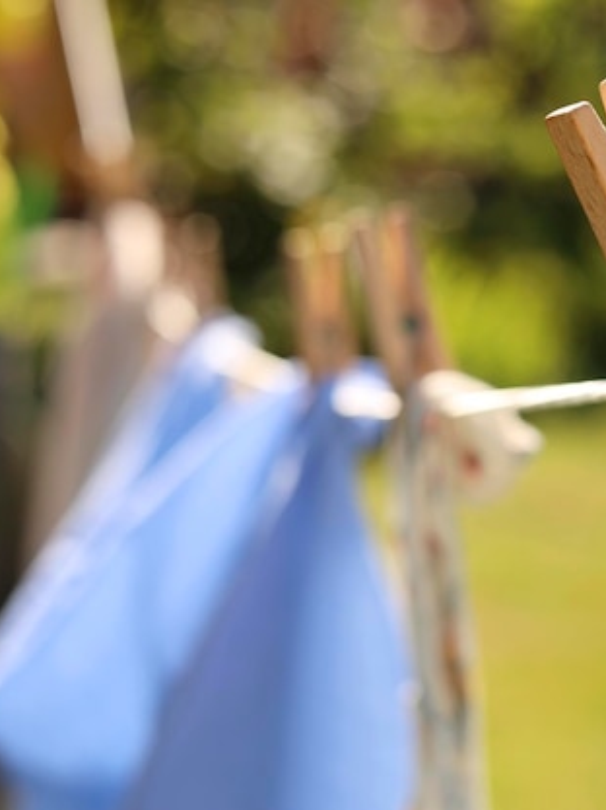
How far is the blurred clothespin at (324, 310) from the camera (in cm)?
76.7
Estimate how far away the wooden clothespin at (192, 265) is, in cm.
108.1
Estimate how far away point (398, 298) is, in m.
0.708
